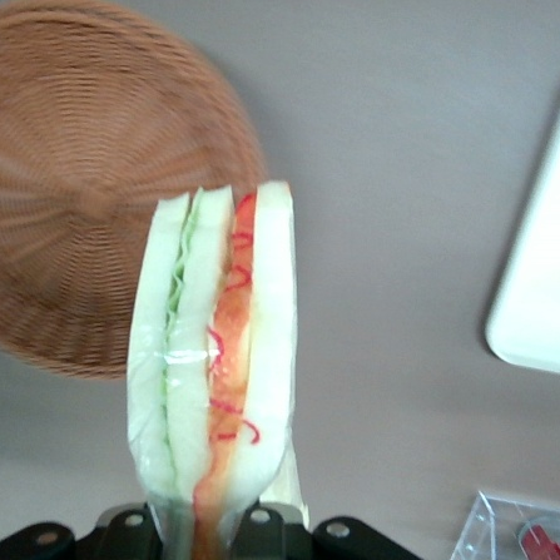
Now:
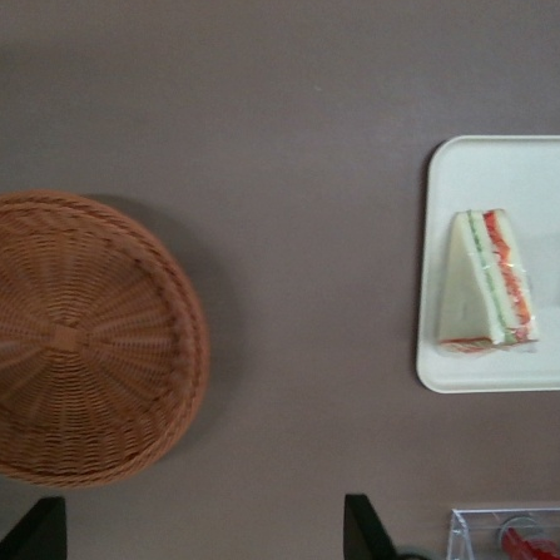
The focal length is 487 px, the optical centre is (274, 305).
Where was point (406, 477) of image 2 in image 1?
[438, 447]
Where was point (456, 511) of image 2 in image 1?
[483, 495]
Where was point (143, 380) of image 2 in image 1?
hidden
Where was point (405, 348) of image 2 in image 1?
[477, 302]
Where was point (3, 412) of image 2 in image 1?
[6, 276]
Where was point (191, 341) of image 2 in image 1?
hidden
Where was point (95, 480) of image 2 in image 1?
[97, 374]
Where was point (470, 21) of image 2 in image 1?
out of view
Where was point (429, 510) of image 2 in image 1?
[452, 487]
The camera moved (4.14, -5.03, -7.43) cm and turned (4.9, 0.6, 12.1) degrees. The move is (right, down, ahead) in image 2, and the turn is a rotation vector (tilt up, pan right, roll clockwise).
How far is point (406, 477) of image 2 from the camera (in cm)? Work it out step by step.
Match in image 1: (438, 447)
Lens distortion: small
With the camera's turn undone = (438, 447) rotated by (-4.9, -0.6, -12.1) degrees = (468, 454)
Disparity in x = 468 - 406 = 62 px
Pixels from centre = 468 - 274 = 194 px
Depth = (focal length * move right - pixels from centre * move ahead) / disparity = (487 * 4.14 - 194 * (-7.43)) / 62 = (2016.18 - (-1441.42)) / 62 = 3457.6 / 62 = 55.8 cm
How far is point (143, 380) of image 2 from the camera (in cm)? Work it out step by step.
Match in image 1: hidden, so can't triangulate
Depth ~ 50.9 cm
